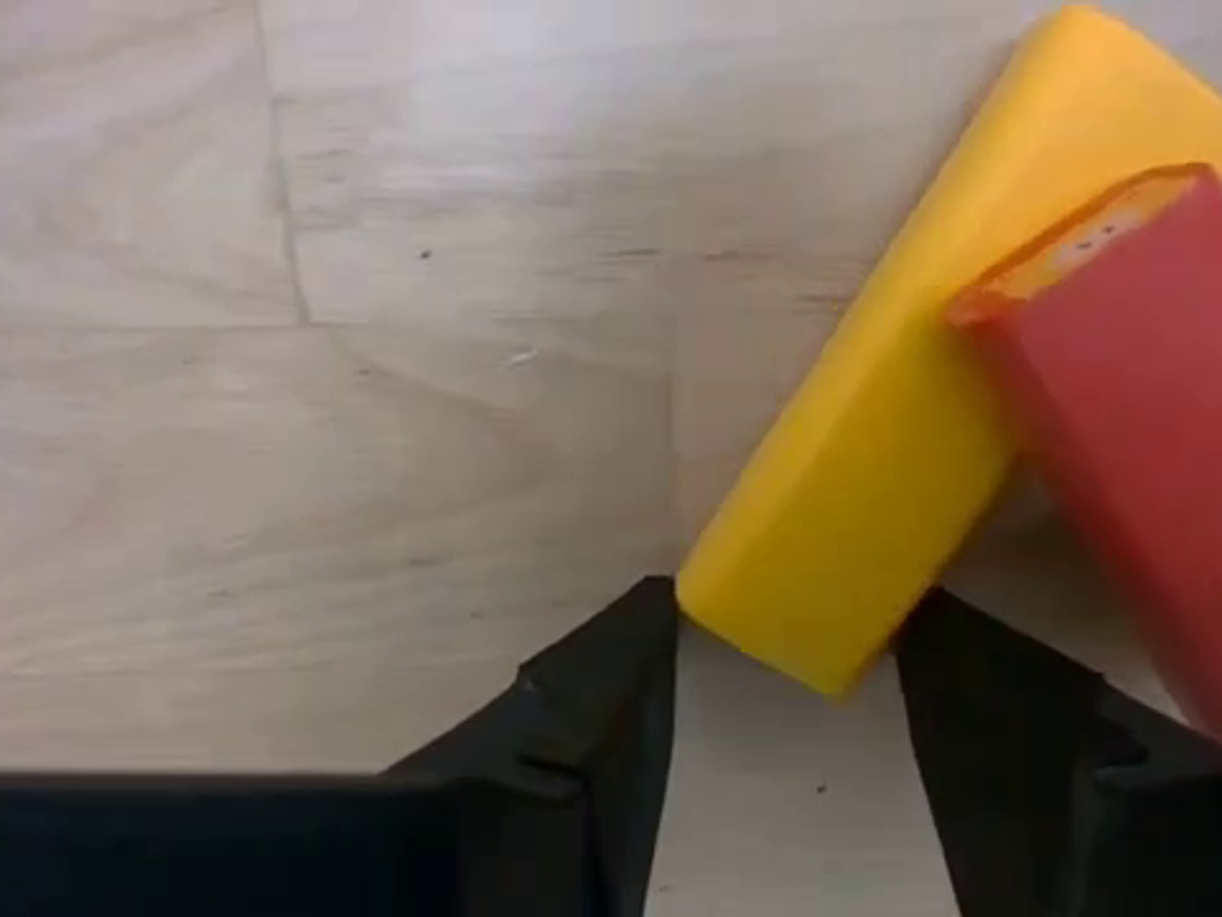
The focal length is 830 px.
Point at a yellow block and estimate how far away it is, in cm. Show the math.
Location: (871, 475)
Endpoints: (733, 644), (1168, 53)
Size in the image = sqrt((1168 - 733)^2 + (644 - 53)^2) = 734 px
Real size ≈ 7.4 cm
Depth = focal length * real size / size in the image = 830 * 7.4 / 734 = 8.4 cm
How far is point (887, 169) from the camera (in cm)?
9.4
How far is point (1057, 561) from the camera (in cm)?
10.7
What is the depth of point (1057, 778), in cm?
6.5
